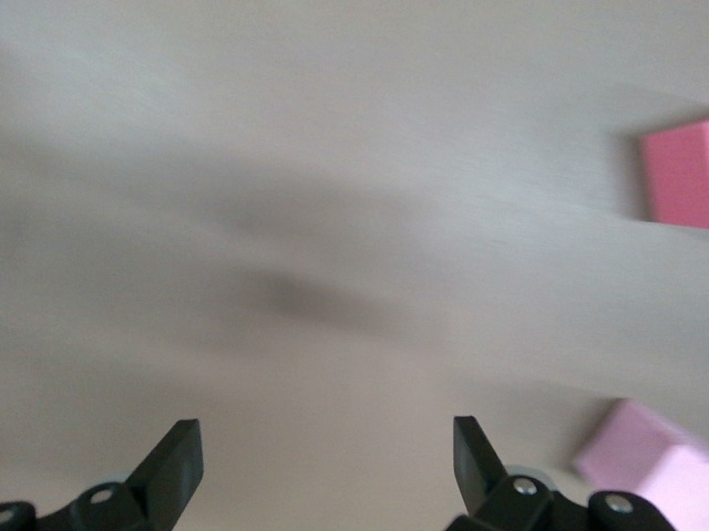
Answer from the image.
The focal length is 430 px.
Prompt: Q: fingertip offset to the pink block at (676,154) in gripper frame?
Response: Roughly 19.8 cm right, 11.5 cm up and 9.6 cm forward.

Prompt: Please report the distance between the fingertips and the pink matte foam cube at (638,454).
Response: Around 23.9 cm to the pink matte foam cube at (638,454).

